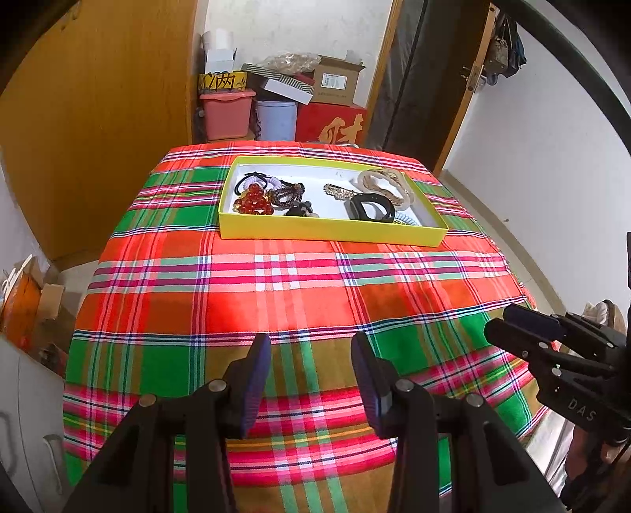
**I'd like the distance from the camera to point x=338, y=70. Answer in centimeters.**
84.2 centimeters

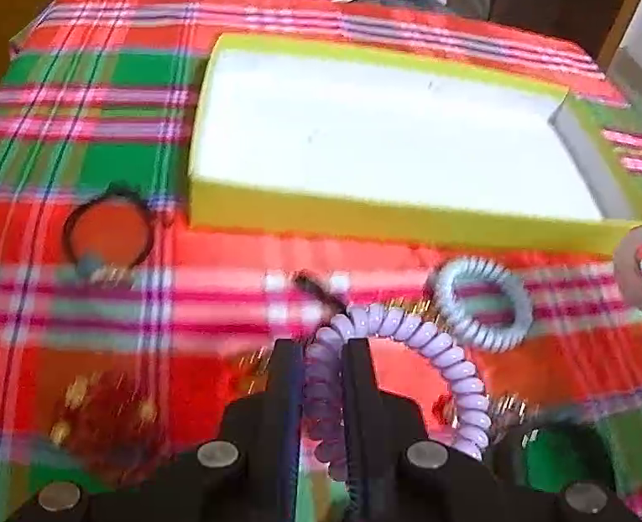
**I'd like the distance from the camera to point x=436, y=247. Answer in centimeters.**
27.8 centimeters

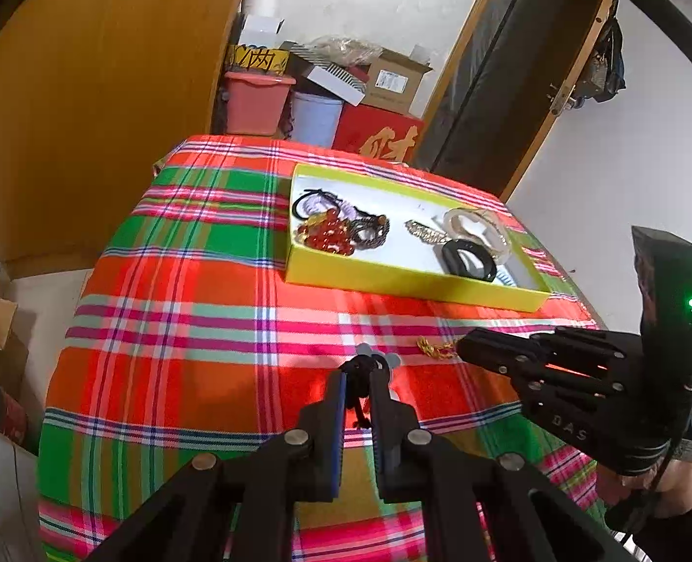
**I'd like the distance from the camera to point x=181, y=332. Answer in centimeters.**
16.5 centimeters

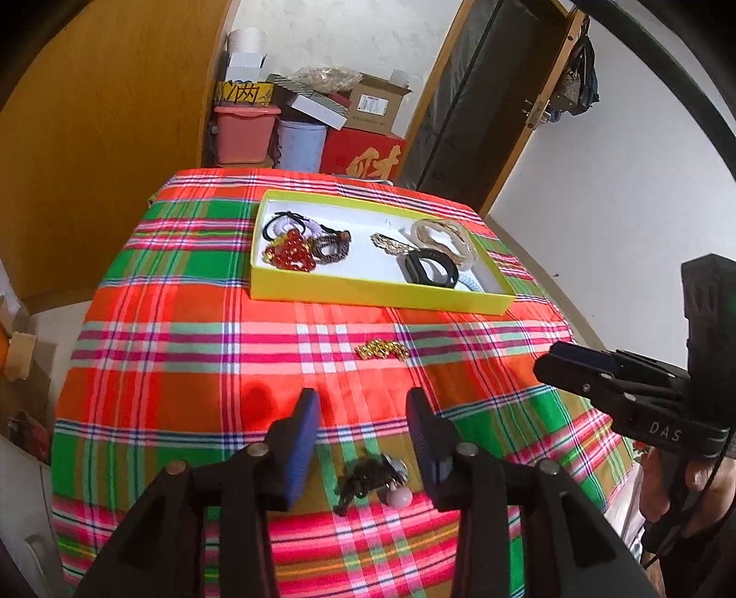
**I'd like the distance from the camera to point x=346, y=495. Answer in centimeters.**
14.1 centimeters

